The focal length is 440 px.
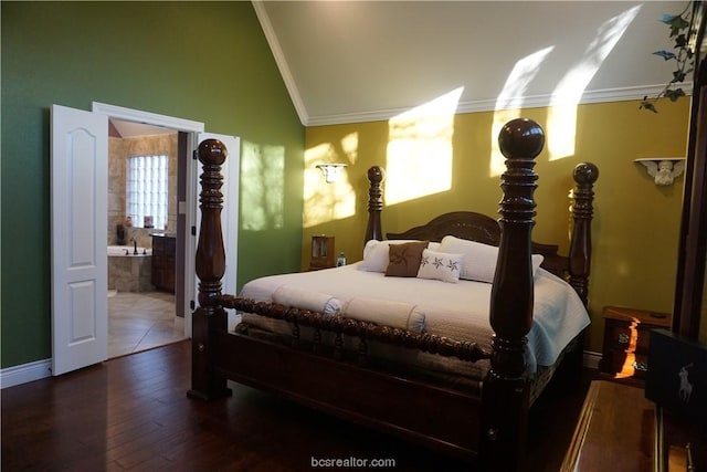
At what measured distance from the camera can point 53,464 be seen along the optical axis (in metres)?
2.12

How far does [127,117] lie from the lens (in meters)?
3.56

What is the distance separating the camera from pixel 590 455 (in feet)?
3.14

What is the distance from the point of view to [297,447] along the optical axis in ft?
7.76

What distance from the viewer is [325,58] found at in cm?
464

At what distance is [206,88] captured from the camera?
4215 mm

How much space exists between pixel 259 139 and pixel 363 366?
10.7 ft

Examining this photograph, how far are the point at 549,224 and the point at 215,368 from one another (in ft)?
10.0

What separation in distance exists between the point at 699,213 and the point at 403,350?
1.49 m

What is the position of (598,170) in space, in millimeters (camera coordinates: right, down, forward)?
(1994, -531, 3572)

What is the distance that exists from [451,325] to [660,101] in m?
2.76

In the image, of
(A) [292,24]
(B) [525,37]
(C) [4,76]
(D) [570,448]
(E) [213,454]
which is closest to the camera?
(D) [570,448]

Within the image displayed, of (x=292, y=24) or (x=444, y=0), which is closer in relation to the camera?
(x=444, y=0)

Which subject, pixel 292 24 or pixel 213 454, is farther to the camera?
pixel 292 24

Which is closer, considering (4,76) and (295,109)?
(4,76)

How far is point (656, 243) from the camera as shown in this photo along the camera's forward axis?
350 cm

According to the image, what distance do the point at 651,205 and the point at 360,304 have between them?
2696 millimetres

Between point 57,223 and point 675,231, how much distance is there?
4626 millimetres

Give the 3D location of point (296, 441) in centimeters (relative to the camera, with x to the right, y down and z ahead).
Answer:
(-31, 113, 242)

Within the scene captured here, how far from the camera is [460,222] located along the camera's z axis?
422 cm

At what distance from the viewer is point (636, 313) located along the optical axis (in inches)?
132

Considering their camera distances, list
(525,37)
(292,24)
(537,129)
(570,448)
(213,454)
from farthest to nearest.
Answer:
(292,24), (525,37), (213,454), (537,129), (570,448)

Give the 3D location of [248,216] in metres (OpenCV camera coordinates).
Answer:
(-1.14, -0.22, 4.75)
